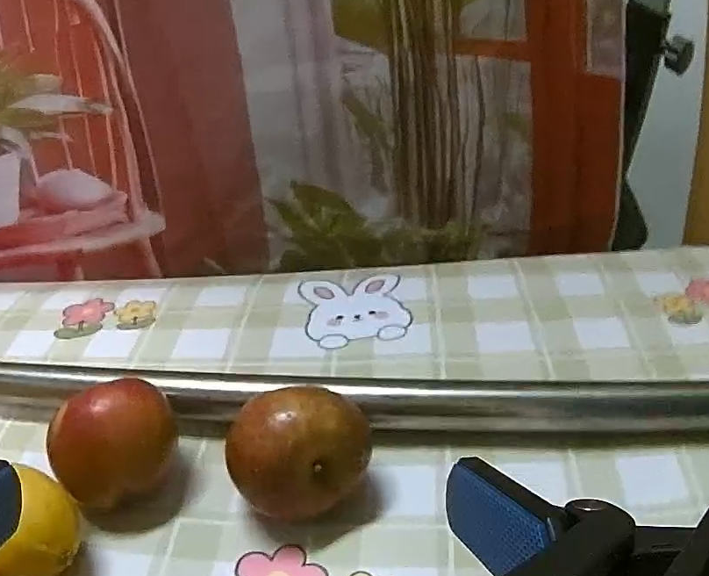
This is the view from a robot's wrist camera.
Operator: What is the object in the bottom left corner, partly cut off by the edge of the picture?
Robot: A yellow lemon
Operator: For the log: distance between the yellow lemon at pixel (41, 522) and the surface at (424, 399)? No need to be exact.
Robot: 20 centimetres
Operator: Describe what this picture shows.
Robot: Two reddish round fruits and a yellow one sit by a shiny metal tube on a checked tablecloth with cartoon prints, with gripper fingers at the bottom edge and a printed scene behind.
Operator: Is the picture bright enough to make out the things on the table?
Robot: Yes, it is well lit enough to see them clearly, though the image is a little soft.
